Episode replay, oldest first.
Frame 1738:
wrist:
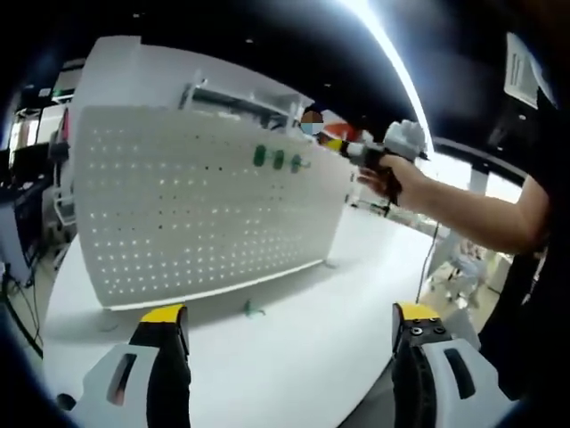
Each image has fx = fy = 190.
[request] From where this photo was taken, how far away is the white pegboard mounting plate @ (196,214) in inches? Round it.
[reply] 12 in
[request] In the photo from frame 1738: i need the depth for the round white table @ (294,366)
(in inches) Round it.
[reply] 10 in
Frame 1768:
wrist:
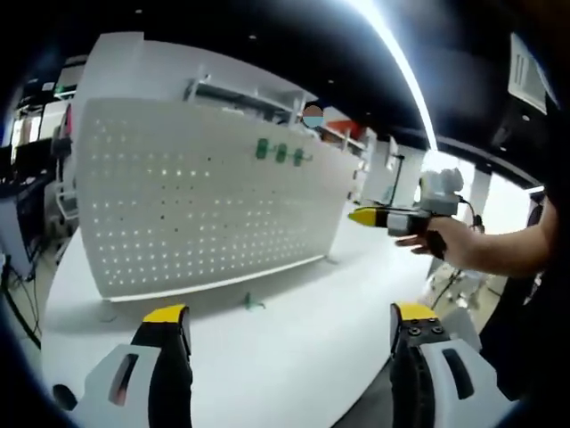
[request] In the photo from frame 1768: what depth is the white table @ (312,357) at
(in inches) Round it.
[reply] 11 in
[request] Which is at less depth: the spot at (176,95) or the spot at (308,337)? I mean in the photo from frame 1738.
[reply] the spot at (308,337)
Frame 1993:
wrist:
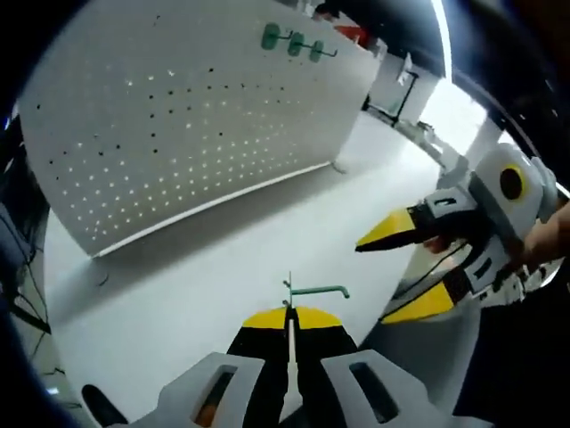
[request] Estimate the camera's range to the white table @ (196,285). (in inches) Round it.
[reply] 10 in
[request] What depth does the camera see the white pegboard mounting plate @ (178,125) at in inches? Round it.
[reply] 8 in
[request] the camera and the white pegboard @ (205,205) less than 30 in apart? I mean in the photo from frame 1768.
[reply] yes
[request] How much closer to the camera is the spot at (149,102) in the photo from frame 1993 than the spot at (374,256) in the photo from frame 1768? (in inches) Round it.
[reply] 25 in
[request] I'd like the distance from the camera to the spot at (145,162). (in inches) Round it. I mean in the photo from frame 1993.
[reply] 8 in
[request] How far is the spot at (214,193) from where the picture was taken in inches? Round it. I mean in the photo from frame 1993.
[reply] 14 in
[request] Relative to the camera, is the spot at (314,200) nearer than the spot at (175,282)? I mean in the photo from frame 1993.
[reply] no
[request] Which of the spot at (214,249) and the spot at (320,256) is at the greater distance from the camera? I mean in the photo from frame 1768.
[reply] the spot at (320,256)
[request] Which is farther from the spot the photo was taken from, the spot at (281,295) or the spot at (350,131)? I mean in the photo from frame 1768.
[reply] the spot at (350,131)
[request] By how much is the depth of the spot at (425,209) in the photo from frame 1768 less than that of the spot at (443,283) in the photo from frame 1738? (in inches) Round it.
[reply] 70 in
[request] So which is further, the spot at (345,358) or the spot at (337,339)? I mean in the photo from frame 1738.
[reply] the spot at (337,339)
